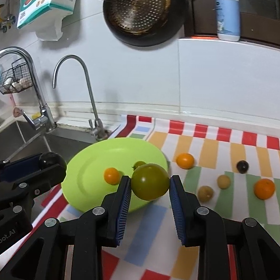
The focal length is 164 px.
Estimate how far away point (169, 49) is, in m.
0.369
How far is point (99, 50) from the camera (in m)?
0.433
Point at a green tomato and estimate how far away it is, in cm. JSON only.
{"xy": [150, 181], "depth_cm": 11.3}
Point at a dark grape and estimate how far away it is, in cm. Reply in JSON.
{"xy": [242, 166], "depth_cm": 29.0}
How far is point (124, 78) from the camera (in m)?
0.458
